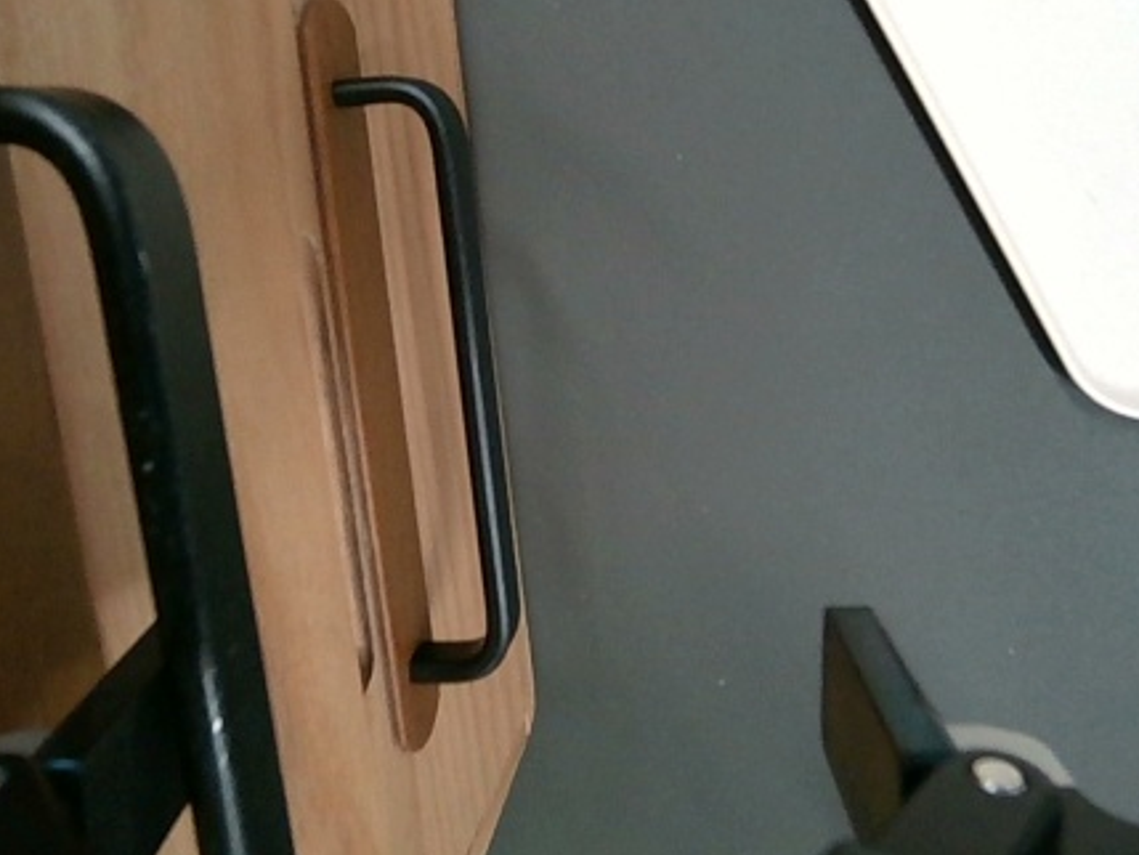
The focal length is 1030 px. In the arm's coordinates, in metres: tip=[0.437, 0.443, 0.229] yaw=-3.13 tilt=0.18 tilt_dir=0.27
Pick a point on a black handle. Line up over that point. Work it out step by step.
Black handle: at (442, 662)
Spot straight below the gripper: (667, 301)
Offset right in the image ≈ -0.050 m
Offset up in the image ≈ -0.076 m
Image right, in the arm's axes = (cos(yaw), sin(yaw)) = (cos(-3.13), sin(-3.13)) = (-1.000, -0.012)
Image up, in the arm's axes = (-sin(yaw), cos(yaw)) = (0.012, -1.000)
Move = offset right · image right + offset up · image up = -0.050 · (-1.000, -0.012) + (-0.076) · (0.012, -1.000) = (0.049, 0.077) m
Goal = tip + move = (0.437, 0.443) + (0.049, 0.077) = (0.486, 0.520) m
Length of the move = √(0.049² + 0.077²) = 0.091 m
Lined up before the move (within 0.02 m)? 0.091 ≥ 0.02, so no
